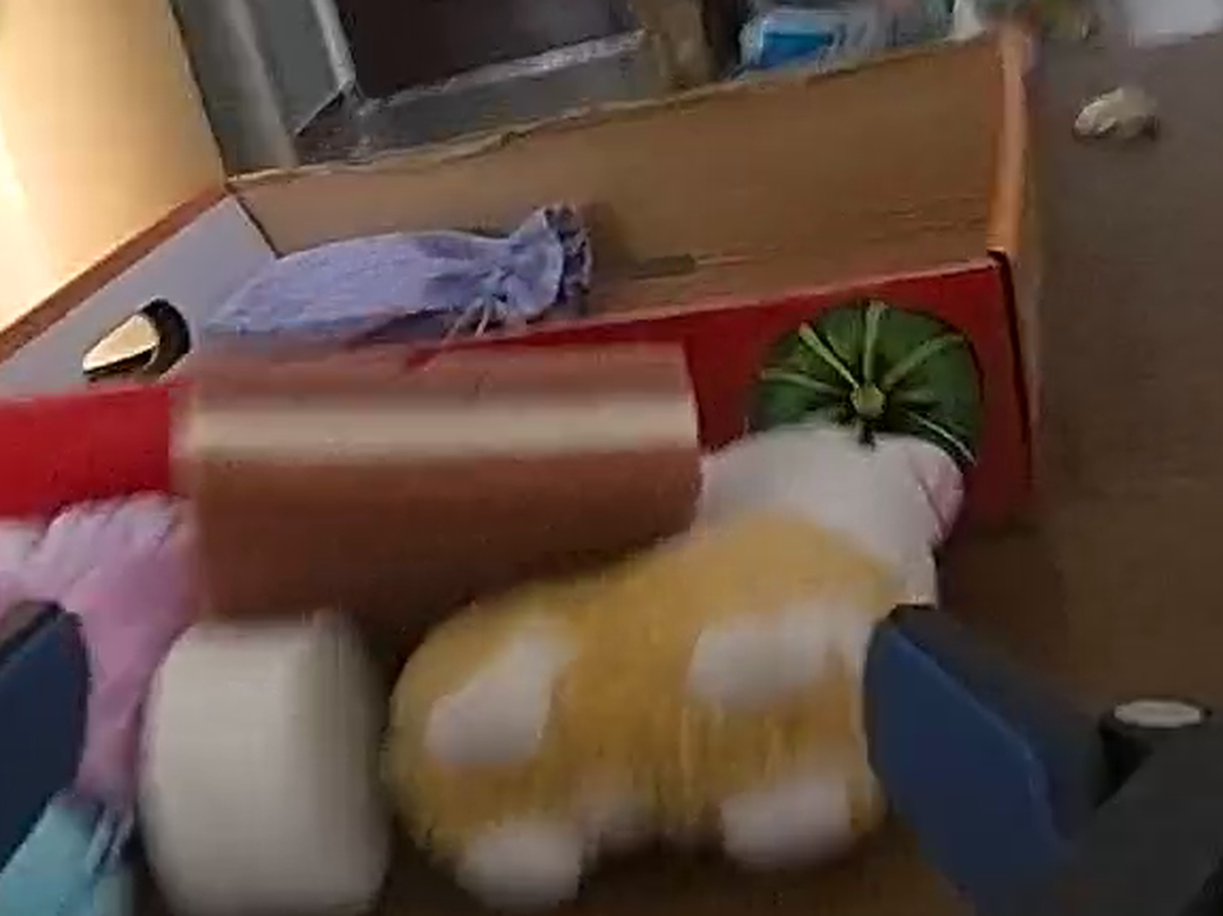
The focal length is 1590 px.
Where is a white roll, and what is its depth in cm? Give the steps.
Location: (267, 827)
Endpoints: (141, 781), (378, 768)
Span in pixels = √((378 - 141)² + (781 - 768)²) = 237 px
Actual span ≈ 4.7 cm
Depth = focal length · actual span / span in pixels = 1590 · 4.7 / 237 = 31.5 cm
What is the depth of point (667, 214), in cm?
60.8
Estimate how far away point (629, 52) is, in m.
4.864
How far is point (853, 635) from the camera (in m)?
0.267
